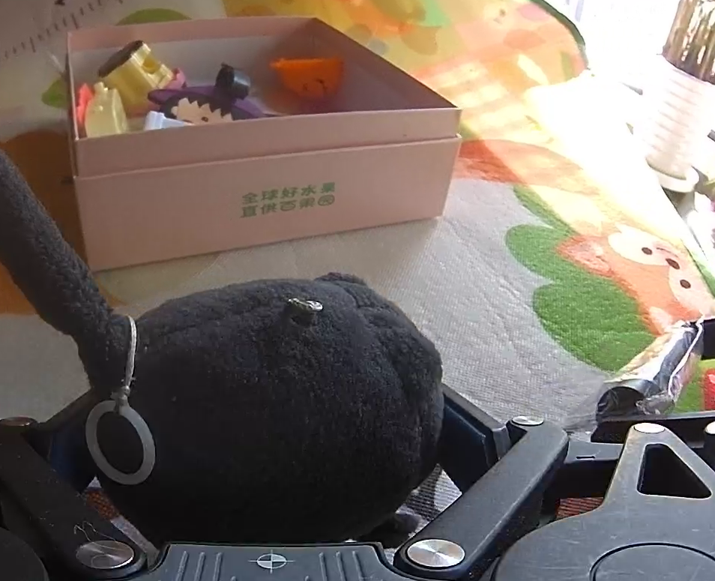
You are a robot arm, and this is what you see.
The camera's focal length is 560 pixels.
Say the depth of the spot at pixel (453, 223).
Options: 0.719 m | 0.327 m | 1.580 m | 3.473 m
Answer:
0.327 m
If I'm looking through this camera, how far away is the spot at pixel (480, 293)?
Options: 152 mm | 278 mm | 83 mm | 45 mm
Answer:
278 mm
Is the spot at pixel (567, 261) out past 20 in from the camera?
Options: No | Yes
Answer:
No
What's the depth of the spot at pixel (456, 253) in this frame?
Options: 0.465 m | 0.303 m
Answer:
0.303 m
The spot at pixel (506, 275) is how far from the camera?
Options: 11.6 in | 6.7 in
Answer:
11.6 in
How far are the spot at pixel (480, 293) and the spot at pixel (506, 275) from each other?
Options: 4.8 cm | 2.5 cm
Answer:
2.5 cm
